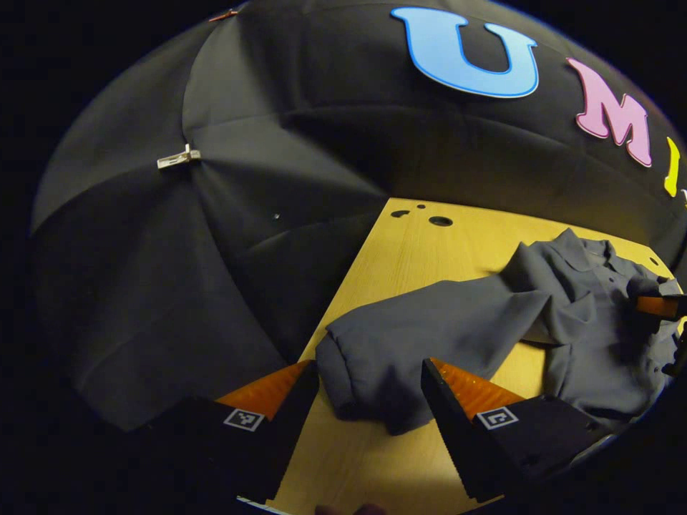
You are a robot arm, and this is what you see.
[request] camera to the point at (x=288, y=194) distance pls
(in inches) Format: JSON
[reply] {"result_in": 19.6}
[request] Compare the depth of the point at (x=391, y=398) and the point at (x=396, y=354); which is closer to the camera? Format: JSON
[reply] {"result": "point at (x=391, y=398)"}
[request] For this image, determine the depth of the point at (x=434, y=188). (in inches) Format: JSON
[reply] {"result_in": 20.5}
[request] What's the z-distance of the point at (x=407, y=281) from the camera in inches? Format: JSON
[reply] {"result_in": 11.9}
[request] how far away is the point at (x=512, y=148) from the camera in this shot
(in inches) Format: JSON
[reply] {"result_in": 13.5}
[request] Please give distance of the point at (x=407, y=281) from the point at (x=391, y=398). (in inches) Format: JSON
[reply] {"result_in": 7.3}
[request] What's the length of the vector from the point at (x=434, y=188) to the point at (x=512, y=148) in inches? Format: JSON
[reply] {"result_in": 9.3}
